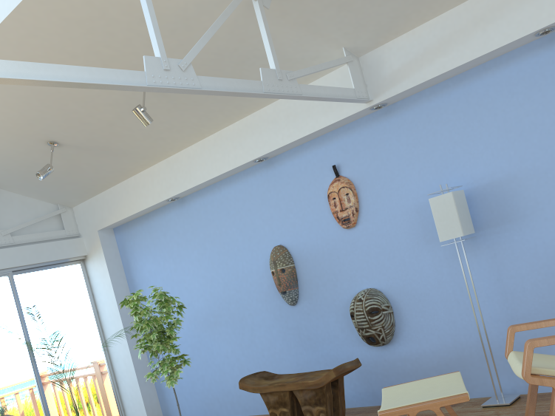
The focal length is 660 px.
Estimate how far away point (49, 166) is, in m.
5.727
